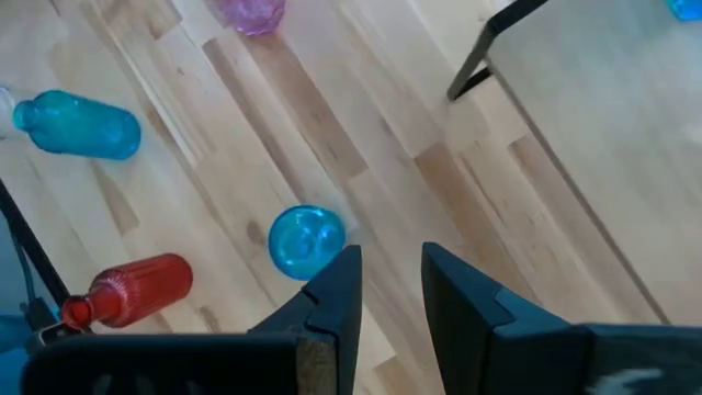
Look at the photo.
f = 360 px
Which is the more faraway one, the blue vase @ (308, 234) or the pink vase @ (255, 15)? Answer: pink vase
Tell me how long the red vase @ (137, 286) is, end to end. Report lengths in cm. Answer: 12.9
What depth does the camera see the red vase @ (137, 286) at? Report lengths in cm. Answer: 34.1
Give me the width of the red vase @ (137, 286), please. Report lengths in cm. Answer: 5.7
